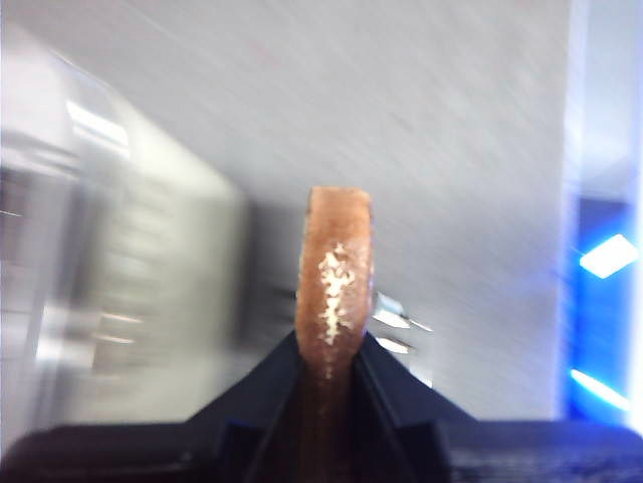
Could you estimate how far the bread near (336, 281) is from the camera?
I'd say 10.3 centimeters.
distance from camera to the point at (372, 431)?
Approximately 9.3 centimeters.
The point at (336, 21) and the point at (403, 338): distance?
Straight line: 27.6 centimeters.
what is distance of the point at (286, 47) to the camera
The point at (286, 47) sits about 40.7 centimeters away.
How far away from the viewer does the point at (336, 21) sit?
That's 40.0 centimeters.
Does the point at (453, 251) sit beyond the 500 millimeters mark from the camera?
No
